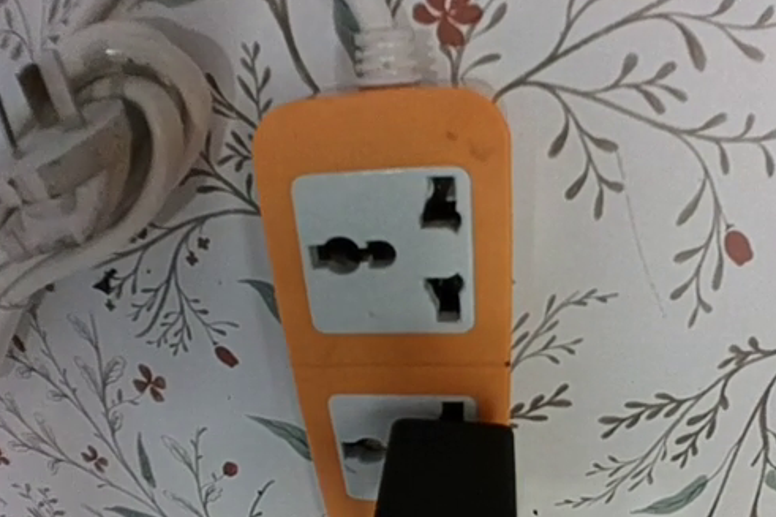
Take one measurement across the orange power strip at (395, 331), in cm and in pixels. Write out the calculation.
Actual span ~ 4.7 cm
Opposite edges: (290, 349), (511, 313)
Span in pixels = sqrt((511 - 290)**2 + (349 - 313)**2) = 224 px
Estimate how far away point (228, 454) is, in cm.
17.7
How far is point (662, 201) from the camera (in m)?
0.120
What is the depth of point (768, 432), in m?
0.150
